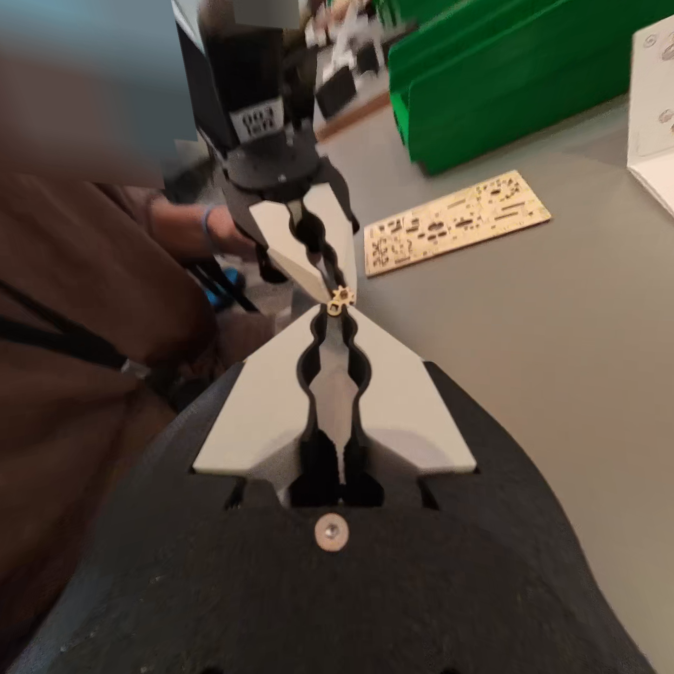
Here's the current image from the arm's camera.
From where the picture was taken, the surface at (259, 181) is about 21cm away.
In the depth comparison of the surface at (224, 345) and the surface at (555, 277), the closer one is the surface at (555, 277).
The surface at (305, 189) appears at a camera distance of 22cm.
In this photo, of the surface at (662, 431) and the surface at (527, 35), the one closer to the camera is the surface at (662, 431).
The straight-line distance between the surface at (48, 363) and the surface at (259, 181) is 20cm.
From where the picture was taken, the surface at (48, 363) is about 21cm away.
The surface at (555, 277) and the surface at (305, 189) are 20cm apart.
